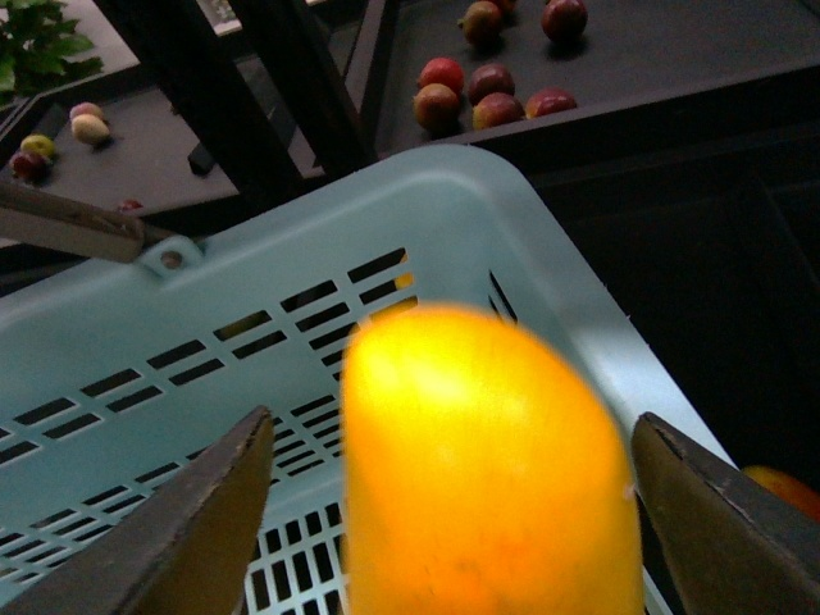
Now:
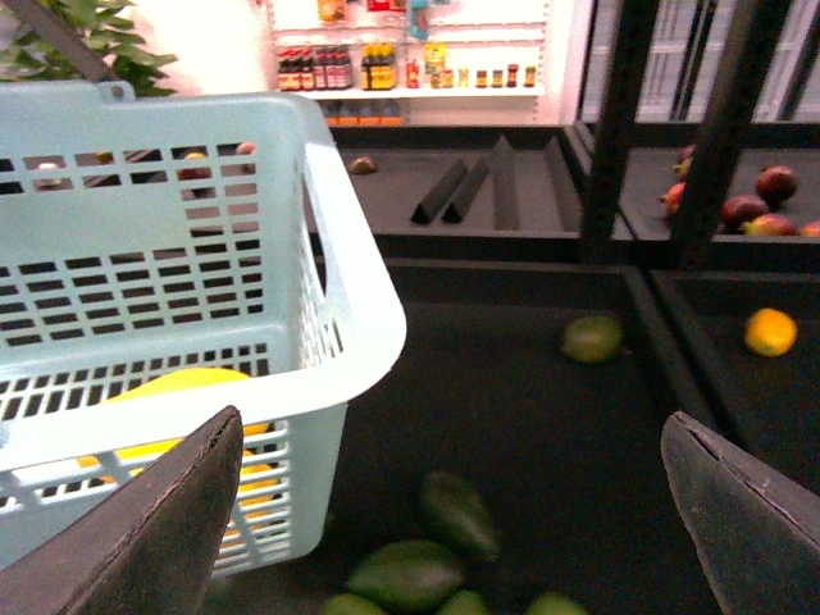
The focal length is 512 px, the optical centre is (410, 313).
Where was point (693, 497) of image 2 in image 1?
on the gripper
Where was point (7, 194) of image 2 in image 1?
[87, 436]
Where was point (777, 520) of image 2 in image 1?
on the gripper
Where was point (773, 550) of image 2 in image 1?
on the gripper
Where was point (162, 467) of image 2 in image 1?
on the gripper
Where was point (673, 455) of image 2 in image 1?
on the gripper
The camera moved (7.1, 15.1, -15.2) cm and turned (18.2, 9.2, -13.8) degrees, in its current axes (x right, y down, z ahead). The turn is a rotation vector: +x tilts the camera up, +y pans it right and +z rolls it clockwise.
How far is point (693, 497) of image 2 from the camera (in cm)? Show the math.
In image 1: it moves with the camera, so can't triangulate
Estimated depth ≈ 9.0 cm
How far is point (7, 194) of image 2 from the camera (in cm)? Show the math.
In image 1: (87, 436)
Lens distortion: small
With the camera's turn undone = (87, 436) rotated by (-18.2, -9.2, 13.8) degrees = (-144, 540)
Shift in y = 540 - 194 = 346 px
Pixels from centre = 540 - 313 = 227 px
Depth = (focal length × move down - pixels from centre × move ahead) / shift = (512 × 15.1 - 227 × (-15.2)) / 346 = (7731.2 - (-3450.4)) / 346 = 11181.6 / 346 = 32.3 cm
